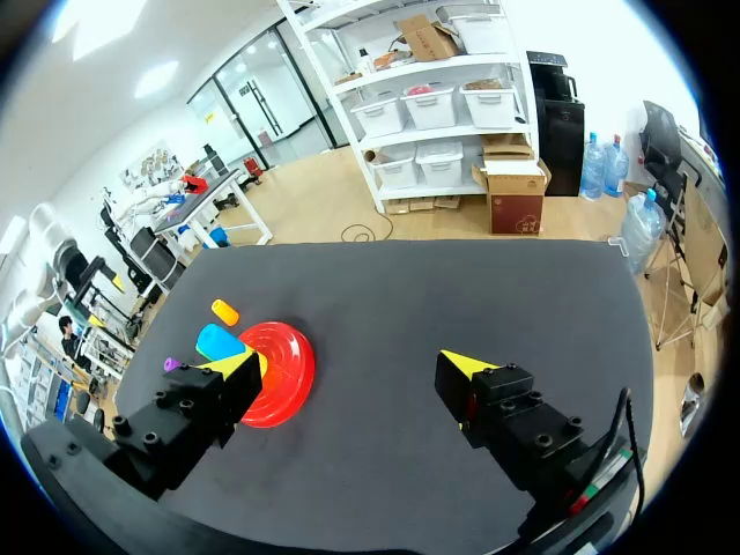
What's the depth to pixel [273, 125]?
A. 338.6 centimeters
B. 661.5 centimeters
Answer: A
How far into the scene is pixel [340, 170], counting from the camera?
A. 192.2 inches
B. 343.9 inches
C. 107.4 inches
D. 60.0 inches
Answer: C
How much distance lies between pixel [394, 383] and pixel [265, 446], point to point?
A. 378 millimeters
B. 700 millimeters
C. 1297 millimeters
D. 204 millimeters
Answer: D
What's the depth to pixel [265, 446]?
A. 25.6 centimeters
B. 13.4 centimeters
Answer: A
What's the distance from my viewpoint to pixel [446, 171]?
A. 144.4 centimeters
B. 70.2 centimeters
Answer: A
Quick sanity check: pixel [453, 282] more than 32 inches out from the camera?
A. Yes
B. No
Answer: B
